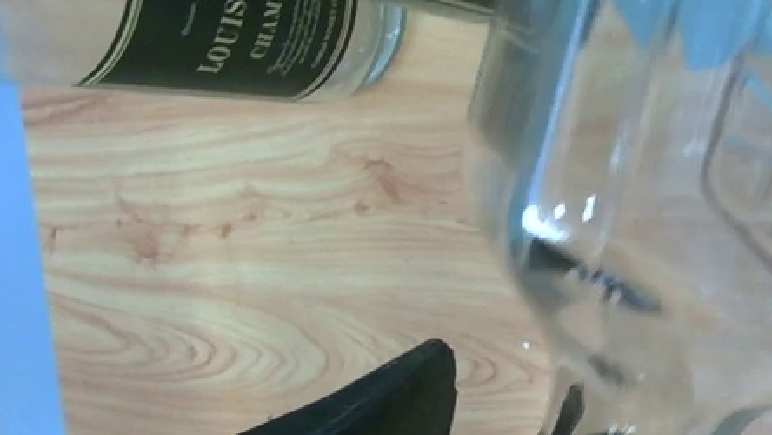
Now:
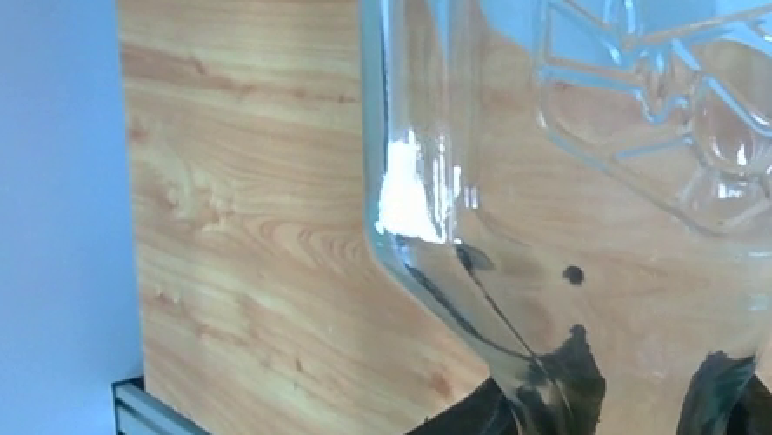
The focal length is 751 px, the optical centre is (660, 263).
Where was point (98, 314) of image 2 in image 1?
out of view
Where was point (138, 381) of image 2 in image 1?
out of view
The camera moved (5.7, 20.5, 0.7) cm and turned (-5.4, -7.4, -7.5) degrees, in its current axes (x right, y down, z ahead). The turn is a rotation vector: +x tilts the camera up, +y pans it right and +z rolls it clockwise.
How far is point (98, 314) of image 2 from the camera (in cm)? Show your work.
In image 1: out of view, so can't triangulate
Depth ≈ 58.9 cm
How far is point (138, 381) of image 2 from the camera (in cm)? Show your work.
In image 1: out of view, so can't triangulate
Depth ≈ 62.1 cm
